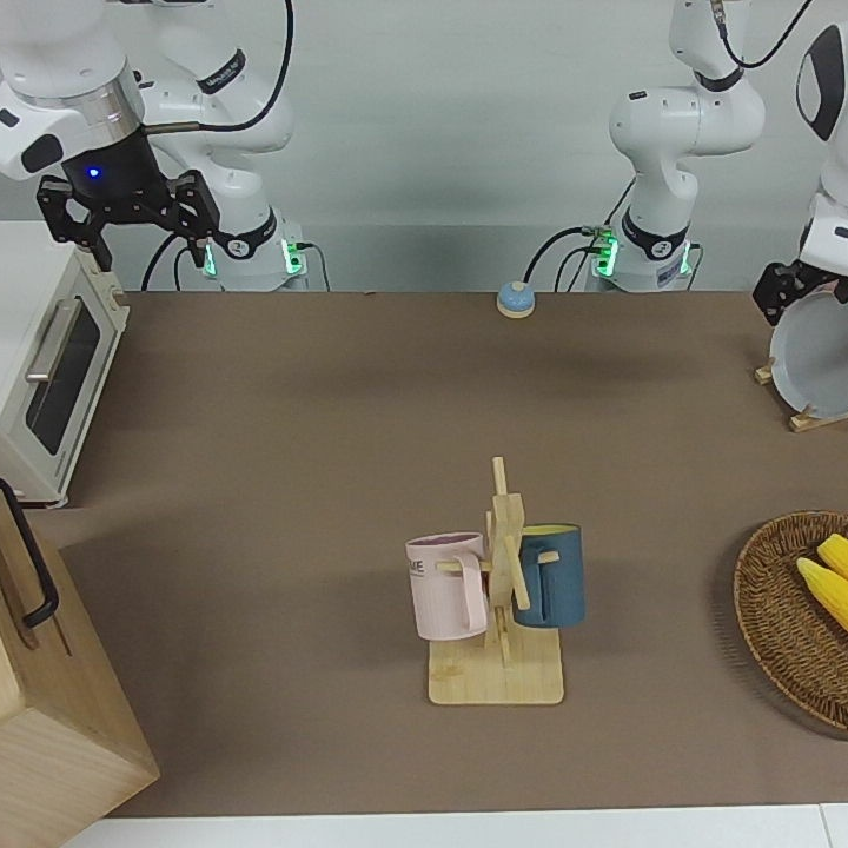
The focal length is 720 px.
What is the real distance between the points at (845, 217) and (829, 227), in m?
0.017
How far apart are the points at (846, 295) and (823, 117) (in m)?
0.271
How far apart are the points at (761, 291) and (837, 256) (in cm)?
14.9
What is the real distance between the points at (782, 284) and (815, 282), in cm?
4.0
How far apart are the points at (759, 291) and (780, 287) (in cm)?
3.4
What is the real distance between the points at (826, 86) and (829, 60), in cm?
2.5
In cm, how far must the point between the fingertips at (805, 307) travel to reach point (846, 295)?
4.7
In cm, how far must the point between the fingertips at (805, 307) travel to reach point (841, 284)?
4.8
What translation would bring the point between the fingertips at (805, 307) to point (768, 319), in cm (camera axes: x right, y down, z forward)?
-5.2, 1.7, -1.5
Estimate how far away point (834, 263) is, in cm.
70.7
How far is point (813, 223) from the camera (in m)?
0.718
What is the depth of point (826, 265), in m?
0.713
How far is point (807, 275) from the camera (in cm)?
81.2
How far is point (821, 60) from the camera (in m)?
0.676
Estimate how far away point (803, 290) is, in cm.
82.8
